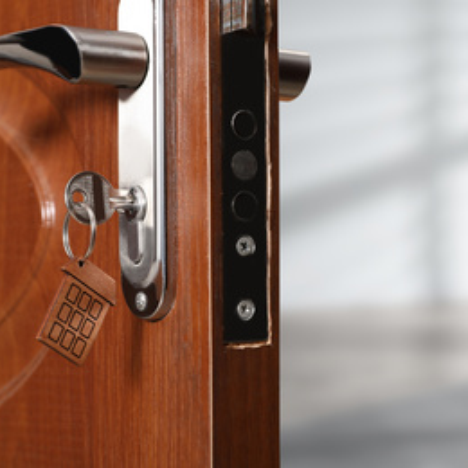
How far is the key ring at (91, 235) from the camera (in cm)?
46.5
